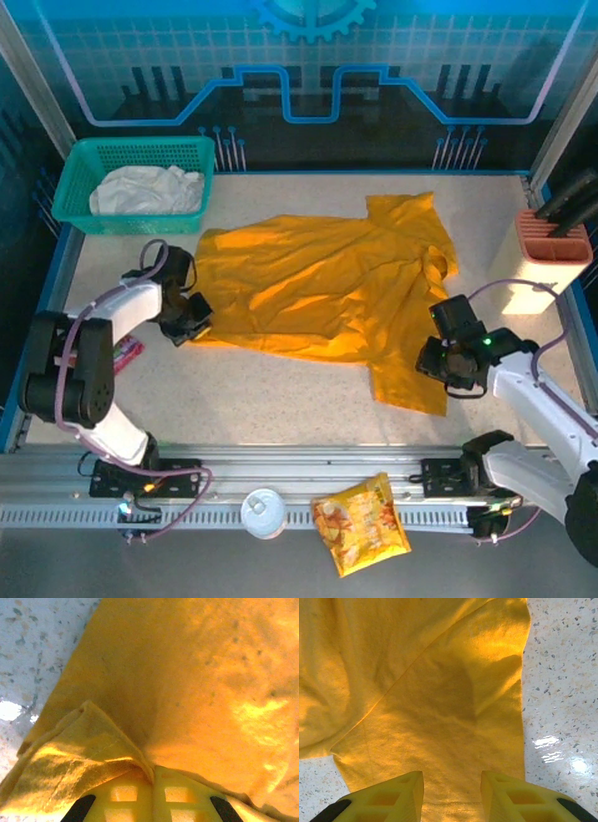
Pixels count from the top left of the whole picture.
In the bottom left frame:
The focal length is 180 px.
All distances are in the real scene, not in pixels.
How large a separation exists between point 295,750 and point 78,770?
15.9 cm

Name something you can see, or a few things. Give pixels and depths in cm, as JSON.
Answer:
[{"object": "mustard cloth", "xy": [116, 738], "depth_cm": 9.0}]

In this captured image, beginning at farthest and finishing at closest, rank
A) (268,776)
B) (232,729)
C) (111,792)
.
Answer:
(268,776)
(232,729)
(111,792)

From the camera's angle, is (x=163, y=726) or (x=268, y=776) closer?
(x=163, y=726)

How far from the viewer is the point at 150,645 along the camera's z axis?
0.080m

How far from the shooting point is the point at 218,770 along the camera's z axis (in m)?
0.126

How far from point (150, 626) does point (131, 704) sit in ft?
0.120

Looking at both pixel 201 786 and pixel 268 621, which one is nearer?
pixel 201 786

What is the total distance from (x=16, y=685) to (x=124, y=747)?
0.054 m

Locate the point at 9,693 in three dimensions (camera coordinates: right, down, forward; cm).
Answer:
(-5.8, -0.7, 7.4)

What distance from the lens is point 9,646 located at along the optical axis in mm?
68

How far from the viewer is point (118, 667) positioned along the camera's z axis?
0.080 metres

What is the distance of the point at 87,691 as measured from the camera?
0.267 ft

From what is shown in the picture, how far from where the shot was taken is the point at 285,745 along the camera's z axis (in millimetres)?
135

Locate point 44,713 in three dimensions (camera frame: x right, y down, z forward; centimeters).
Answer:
(-4.7, 0.2, 8.1)

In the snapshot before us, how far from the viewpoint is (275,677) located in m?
0.106

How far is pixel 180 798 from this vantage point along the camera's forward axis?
0.239 feet

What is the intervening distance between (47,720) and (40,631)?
0.123 feet
